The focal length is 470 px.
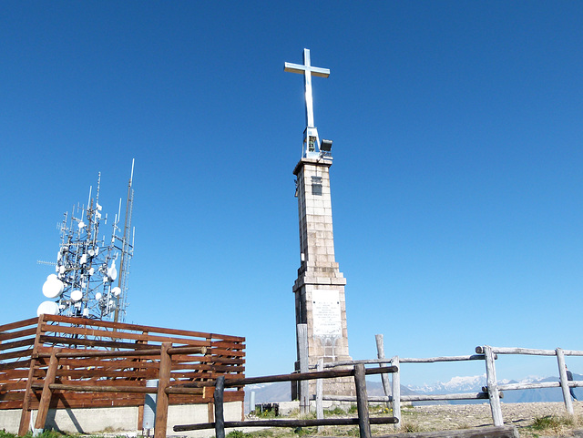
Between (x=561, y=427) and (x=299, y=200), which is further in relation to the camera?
(x=299, y=200)

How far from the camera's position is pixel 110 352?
870 cm

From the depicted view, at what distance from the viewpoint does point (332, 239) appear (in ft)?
61.1

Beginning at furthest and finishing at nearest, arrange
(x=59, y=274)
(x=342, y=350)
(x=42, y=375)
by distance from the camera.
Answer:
1. (x=59, y=274)
2. (x=342, y=350)
3. (x=42, y=375)

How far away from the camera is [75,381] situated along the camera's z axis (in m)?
9.60

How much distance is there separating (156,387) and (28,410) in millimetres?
3211

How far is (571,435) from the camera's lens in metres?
7.80

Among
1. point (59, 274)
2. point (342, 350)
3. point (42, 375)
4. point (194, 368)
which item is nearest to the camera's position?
point (42, 375)

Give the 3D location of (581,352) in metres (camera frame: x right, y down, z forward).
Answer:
(6.47, 2.99, 10.59)

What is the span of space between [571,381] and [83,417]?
1000 cm

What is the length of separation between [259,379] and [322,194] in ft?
42.5

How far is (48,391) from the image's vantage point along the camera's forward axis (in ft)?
28.1

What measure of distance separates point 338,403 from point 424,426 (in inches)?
237

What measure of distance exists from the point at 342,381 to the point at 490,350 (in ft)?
28.1

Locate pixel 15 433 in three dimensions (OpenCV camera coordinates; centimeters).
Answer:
(-514, 400, 882)

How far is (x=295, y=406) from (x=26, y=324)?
879 cm

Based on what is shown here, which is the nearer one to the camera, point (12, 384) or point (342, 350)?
point (12, 384)

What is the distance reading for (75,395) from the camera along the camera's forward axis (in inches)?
367

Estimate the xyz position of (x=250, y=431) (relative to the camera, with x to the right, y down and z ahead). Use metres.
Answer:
(-0.91, 4.64, 10.38)

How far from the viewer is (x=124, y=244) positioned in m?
28.3

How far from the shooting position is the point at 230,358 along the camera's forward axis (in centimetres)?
1262

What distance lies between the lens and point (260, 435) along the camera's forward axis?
918cm
